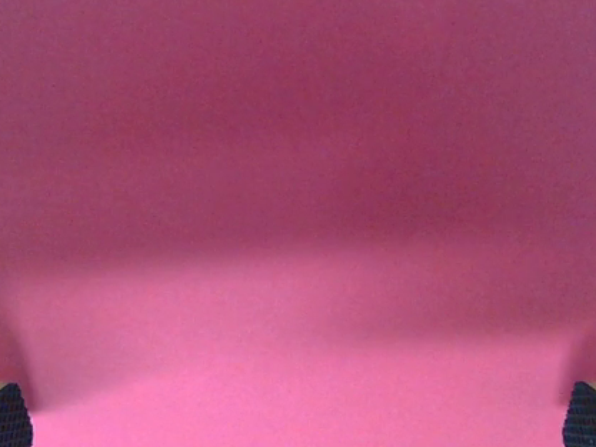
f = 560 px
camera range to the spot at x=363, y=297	91 millimetres
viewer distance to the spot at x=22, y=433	94 millimetres
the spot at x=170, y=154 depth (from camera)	81 millimetres
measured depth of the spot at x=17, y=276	89 millimetres
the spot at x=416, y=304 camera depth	91 millimetres
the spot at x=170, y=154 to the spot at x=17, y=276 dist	33 millimetres
